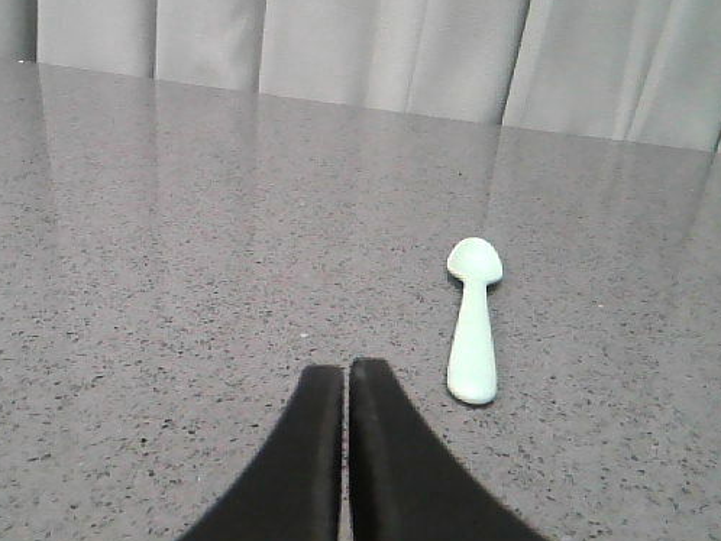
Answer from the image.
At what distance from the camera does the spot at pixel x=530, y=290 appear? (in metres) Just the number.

0.429

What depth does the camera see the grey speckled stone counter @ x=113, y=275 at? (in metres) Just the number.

0.387

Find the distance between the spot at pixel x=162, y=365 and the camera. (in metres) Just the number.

0.321

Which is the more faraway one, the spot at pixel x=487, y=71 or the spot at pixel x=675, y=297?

spot at pixel x=487, y=71

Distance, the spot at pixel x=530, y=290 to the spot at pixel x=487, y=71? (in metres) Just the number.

0.412

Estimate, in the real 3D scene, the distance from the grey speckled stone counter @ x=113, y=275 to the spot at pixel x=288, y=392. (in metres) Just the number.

0.136

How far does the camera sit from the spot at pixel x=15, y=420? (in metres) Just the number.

0.277

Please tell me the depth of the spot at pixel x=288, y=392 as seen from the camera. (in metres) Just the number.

0.313

